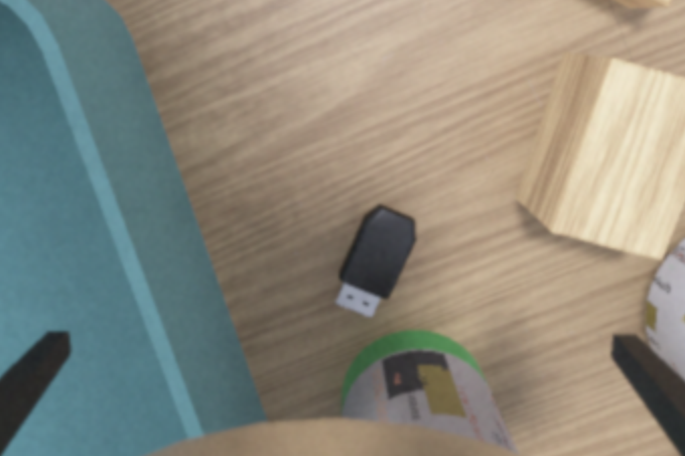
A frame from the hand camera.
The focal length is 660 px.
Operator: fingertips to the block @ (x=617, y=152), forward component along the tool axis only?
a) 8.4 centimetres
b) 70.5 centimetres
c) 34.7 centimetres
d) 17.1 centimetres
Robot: a
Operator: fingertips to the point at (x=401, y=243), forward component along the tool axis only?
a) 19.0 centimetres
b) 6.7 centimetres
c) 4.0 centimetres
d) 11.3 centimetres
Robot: d
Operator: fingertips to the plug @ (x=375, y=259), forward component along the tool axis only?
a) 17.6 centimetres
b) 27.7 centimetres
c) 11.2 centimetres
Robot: c
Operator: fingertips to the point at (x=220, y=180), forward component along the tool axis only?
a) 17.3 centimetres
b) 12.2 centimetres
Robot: b
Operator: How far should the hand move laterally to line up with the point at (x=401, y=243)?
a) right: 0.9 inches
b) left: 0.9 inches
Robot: a
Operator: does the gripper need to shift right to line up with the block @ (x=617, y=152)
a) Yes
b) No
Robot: a
